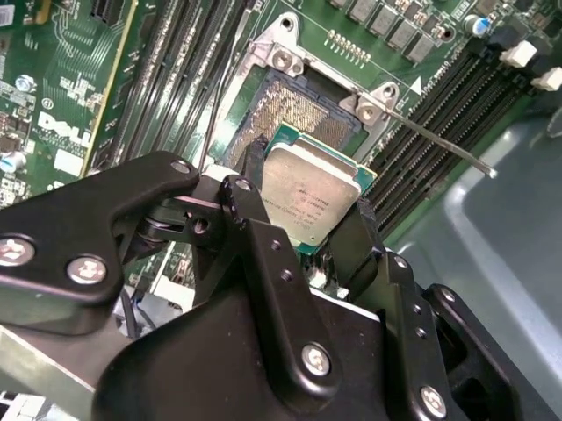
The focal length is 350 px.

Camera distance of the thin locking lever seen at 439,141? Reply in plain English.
Its depth is about 124 mm.
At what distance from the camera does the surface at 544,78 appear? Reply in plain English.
It's about 144 mm away.
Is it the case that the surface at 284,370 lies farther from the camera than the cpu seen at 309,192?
no
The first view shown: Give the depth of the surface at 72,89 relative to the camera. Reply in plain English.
That's 162 mm.
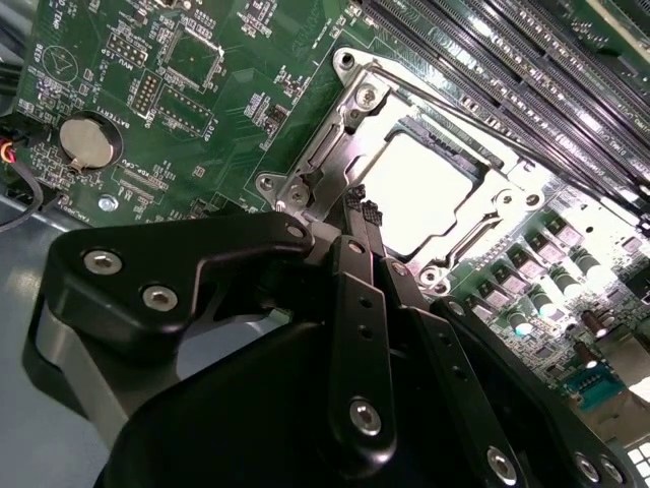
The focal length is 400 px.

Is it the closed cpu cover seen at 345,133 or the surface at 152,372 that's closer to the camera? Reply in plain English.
Should be the surface at 152,372.
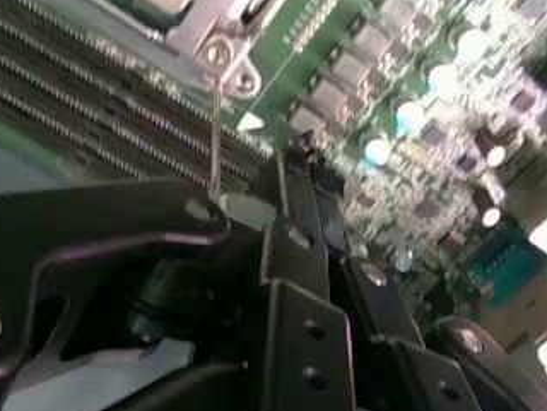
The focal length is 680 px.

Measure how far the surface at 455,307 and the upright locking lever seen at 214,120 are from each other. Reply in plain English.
Estimated: 103 mm.
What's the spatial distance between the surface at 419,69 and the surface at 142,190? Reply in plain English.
That's roughly 123 mm.
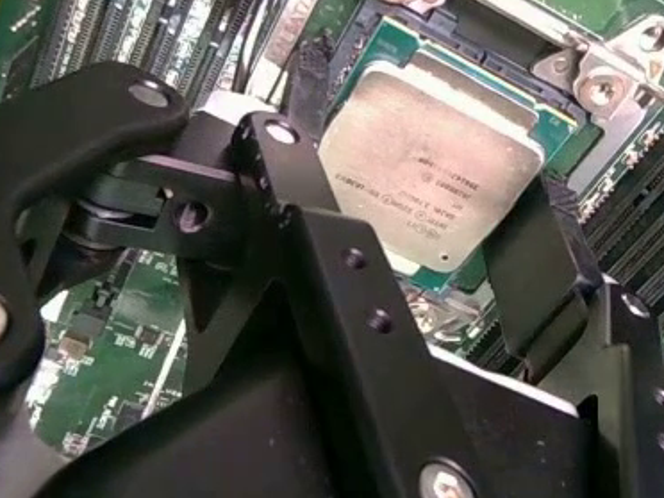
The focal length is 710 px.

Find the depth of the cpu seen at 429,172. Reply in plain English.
143 mm.
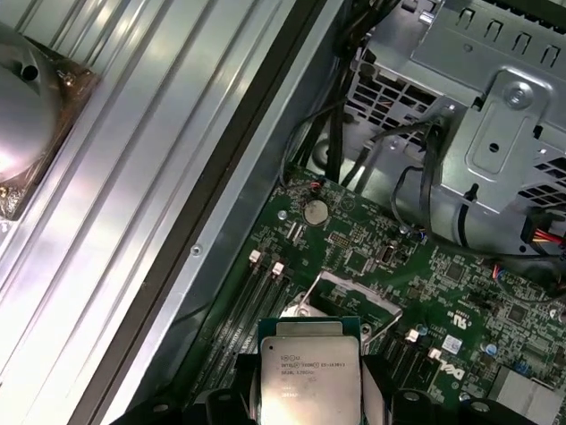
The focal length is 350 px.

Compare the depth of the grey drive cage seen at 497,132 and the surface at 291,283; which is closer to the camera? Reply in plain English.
The grey drive cage seen at 497,132 is closest.
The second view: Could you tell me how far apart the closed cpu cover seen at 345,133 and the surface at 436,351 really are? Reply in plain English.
I get 89 mm.
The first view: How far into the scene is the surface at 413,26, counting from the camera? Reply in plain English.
I'd say 142 mm.
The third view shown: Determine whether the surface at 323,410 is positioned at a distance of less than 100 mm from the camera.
yes
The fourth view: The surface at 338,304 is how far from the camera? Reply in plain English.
78 mm.
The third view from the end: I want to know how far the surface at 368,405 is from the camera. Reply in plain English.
The depth is 100 mm.
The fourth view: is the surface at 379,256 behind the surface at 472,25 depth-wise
no
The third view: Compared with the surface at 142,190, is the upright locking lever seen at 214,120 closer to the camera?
no
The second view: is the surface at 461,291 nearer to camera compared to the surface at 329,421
no
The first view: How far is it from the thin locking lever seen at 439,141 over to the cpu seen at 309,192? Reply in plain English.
Straight line: 53 mm.
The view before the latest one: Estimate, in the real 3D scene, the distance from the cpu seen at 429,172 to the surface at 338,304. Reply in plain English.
Roughly 72 mm.
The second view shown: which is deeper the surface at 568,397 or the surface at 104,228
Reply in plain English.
I think the surface at 568,397.
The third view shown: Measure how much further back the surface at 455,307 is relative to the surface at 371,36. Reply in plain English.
Approximately 39 mm.
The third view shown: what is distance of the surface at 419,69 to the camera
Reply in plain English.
It's roughly 205 mm from the lens.
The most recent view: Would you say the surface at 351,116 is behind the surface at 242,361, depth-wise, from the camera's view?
yes
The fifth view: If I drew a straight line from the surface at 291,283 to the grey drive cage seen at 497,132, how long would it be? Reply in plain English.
It comes to 180 mm.
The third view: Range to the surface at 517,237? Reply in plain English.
Somewhere near 230 mm.
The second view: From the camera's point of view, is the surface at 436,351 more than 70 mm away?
yes
